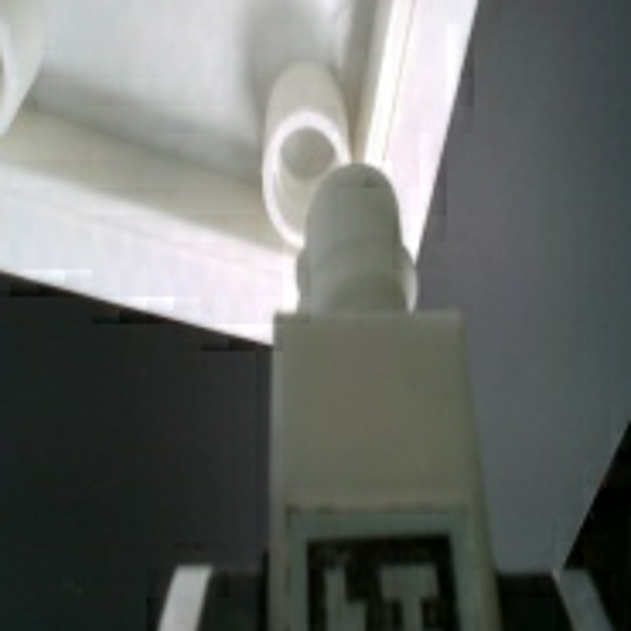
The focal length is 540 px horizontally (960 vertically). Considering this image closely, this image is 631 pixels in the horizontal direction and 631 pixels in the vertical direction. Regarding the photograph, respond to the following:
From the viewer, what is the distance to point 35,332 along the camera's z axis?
0.251m

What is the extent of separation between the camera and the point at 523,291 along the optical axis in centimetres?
25.2

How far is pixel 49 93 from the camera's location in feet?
0.685

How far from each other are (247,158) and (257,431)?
0.090m

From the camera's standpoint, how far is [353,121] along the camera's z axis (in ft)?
0.701

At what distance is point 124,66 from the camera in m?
0.206

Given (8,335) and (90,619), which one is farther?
(90,619)

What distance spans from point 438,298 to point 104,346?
15.6cm

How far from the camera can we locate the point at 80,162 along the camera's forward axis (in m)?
0.203

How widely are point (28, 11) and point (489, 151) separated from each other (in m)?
0.176

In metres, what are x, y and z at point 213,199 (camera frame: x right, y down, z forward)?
(-0.040, -0.025, 0.211)

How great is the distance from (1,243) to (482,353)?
0.208m

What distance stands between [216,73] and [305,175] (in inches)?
1.62

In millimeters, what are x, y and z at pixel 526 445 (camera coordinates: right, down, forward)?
(115, 40, 287)

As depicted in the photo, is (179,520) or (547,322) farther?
(179,520)

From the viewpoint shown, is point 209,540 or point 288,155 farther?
point 209,540

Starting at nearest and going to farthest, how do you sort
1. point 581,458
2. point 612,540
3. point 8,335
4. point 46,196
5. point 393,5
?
point 393,5 → point 46,196 → point 8,335 → point 581,458 → point 612,540

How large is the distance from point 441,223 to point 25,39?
164 mm

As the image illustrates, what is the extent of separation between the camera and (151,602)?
32.1 cm

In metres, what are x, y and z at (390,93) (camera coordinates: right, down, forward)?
(0.026, -0.043, 0.184)

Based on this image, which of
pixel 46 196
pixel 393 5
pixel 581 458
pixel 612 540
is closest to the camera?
pixel 393 5

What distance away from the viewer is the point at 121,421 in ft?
0.891

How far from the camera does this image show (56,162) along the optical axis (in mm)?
201
